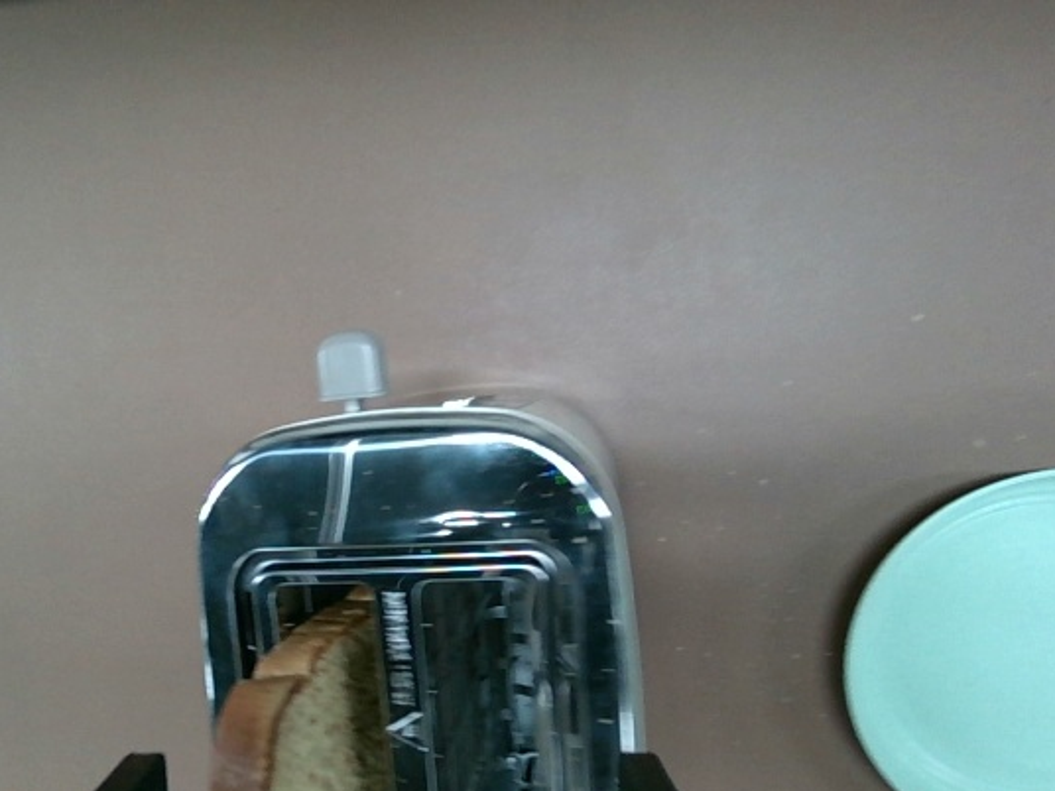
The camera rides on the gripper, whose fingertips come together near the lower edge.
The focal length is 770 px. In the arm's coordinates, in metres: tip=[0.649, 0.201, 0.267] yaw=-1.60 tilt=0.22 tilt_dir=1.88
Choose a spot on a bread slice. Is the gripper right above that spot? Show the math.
Bread slice: at (304, 782)
Going straight down, the gripper lands at: (475, 612)
Offset right in the image ≈ -0.050 m
Offset up in the image ≈ -0.046 m
Image right, in the arm's axes = (cos(yaw), sin(yaw)) = (cos(-1.60), sin(-1.60)) = (-0.029, -1.000)
Image up, in the arm's axes = (-sin(yaw), cos(yaw)) = (1.000, -0.029)
Move = offset right × image right + offset up × image up = -0.050 × (-0.029, -1.000) + (-0.046) × (1.000, -0.029) = (-0.045, 0.051) m
Target = tip + move = (0.649, 0.201) + (-0.045, 0.051) = (0.604, 0.252) m
Distance to move = √((-0.045)² + 0.051²) = 0.068 m
Lined up (within 0.02 m)? 0.068 ≥ 0.02, so no
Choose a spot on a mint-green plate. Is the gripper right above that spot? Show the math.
Mint-green plate: at (955, 660)
Going straight down, the gripper lands at: (475, 612)
Offset right in the image ≈ 0.223 m
Offset up in the image ≈ -0.071 m
Image right, in the arm's axes = (cos(yaw), sin(yaw)) = (cos(-1.60), sin(-1.60)) = (-0.029, -1.000)
Image up, in the arm's axes = (-sin(yaw), cos(yaw)) = (1.000, -0.029)
Move = offset right × image right + offset up × image up = 0.223 × (-0.029, -1.000) + (-0.071) × (1.000, -0.029) = (-0.077, -0.221) m
Target = tip + move = (0.649, 0.201) + (-0.077, -0.221) = (0.572, -0.020) m
Distance to move = √((-0.077)² + (-0.221)²) = 0.234 m
Lined up (within 0.02 m)? 0.234 ≥ 0.02, so no
